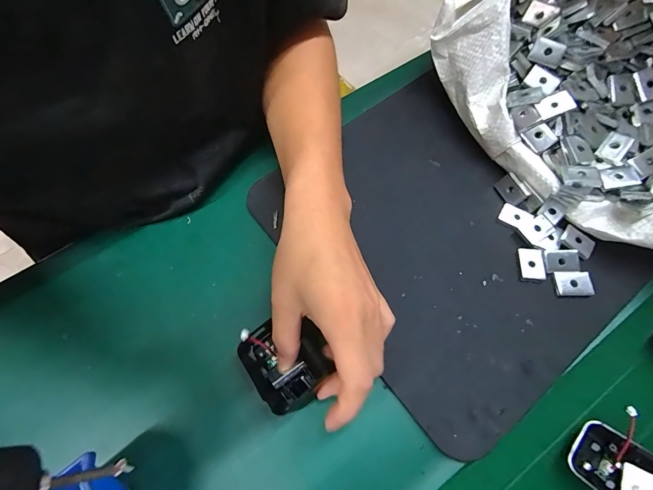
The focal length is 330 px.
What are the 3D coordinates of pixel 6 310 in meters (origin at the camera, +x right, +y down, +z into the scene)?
(-0.270, 0.055, 0.283)

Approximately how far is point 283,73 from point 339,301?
20.5cm

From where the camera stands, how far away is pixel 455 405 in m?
0.255

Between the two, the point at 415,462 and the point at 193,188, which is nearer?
the point at 415,462

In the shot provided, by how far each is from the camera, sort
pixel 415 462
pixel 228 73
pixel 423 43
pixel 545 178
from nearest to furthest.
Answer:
pixel 415 462 → pixel 228 73 → pixel 545 178 → pixel 423 43

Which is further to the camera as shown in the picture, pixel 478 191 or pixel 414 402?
pixel 478 191

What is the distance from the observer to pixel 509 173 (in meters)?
0.322

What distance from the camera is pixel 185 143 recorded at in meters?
0.290

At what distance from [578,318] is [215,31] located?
354 mm

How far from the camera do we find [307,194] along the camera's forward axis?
0.235 metres

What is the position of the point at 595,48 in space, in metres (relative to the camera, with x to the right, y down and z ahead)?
(0.248, -0.181, 0.308)

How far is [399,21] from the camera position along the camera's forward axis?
1618 mm

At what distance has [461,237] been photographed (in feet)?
1.030

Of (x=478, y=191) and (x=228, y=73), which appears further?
(x=478, y=191)

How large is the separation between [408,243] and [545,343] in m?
0.136

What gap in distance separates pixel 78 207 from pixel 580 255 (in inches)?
17.09

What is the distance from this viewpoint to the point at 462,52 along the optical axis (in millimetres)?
326

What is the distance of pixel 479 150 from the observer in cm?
34.9

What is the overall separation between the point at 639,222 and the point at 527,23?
0.700 feet

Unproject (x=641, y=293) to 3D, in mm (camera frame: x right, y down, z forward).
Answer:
(262, 40, 278)

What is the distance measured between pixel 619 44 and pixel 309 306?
14.87 inches

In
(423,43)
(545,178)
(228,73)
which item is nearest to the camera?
(228,73)

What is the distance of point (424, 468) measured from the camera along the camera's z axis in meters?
0.244
